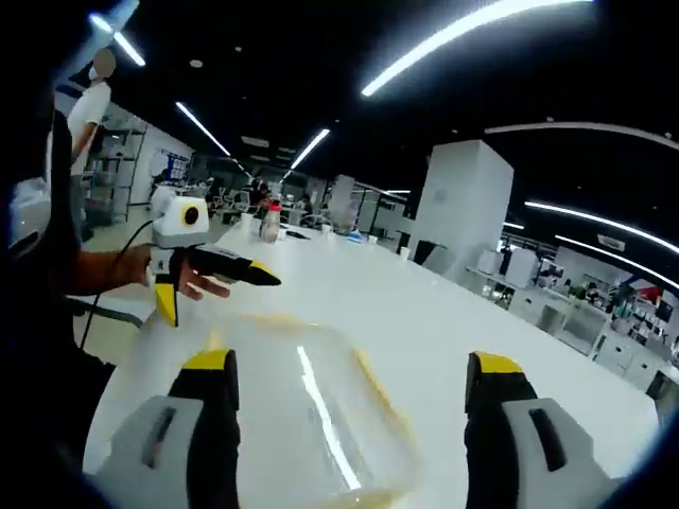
How far off is the spot at 307,145 from whoever took this picture? In metres, please. No need to be exact. Leave out the unit.
5.0
How far does the spot at 468,144 lie from the point of view of this shot? In metres, please. No need to be exact. Leave out the unit.
2.7
Does the spot at 226,176 sit beyond the 8 m mark from the camera? True or false?
false
How distant is the spot at 438,266 from the spot at 468,144? In metres, please. No need to be exact. Leave out the unit.
2.1
Is it the spot at 438,266 or the spot at 325,133 that's closer to the camera?
spot at 438,266
i need the depth for the spot at 407,392
In metres, please. No need to be exact. Leave out the unit.
0.3
